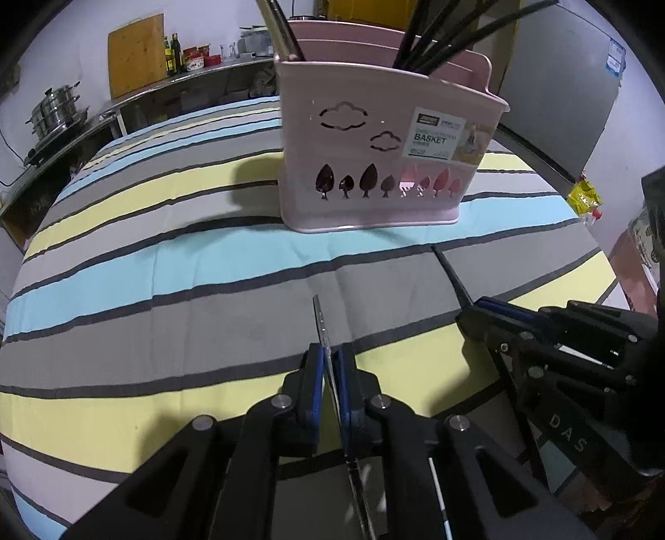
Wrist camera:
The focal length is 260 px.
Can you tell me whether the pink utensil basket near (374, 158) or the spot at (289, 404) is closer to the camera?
the spot at (289, 404)

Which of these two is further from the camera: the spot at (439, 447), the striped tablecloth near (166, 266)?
the striped tablecloth near (166, 266)

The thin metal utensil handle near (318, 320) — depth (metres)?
0.133 metres

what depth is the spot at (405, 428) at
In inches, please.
2.6 inches

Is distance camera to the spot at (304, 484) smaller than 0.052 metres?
no

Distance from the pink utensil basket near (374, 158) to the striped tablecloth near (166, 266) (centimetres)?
14.7 centimetres

